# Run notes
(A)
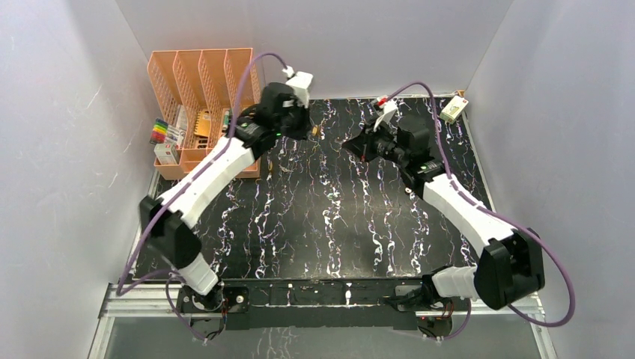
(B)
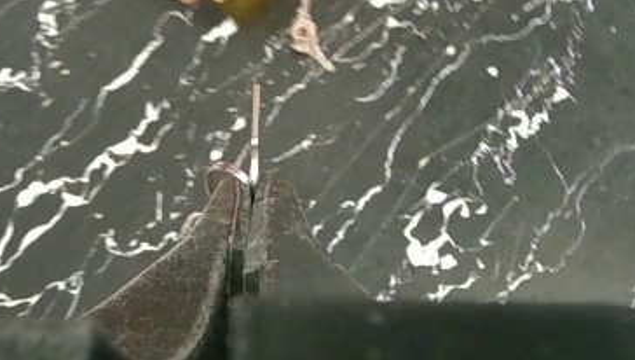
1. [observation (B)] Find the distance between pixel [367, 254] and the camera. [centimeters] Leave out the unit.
39.1
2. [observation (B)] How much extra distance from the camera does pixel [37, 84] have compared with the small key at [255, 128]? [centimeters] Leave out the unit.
6.9
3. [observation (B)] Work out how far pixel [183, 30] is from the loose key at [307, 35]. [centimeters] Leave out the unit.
8.8
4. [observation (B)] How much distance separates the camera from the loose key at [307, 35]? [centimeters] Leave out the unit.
44.4
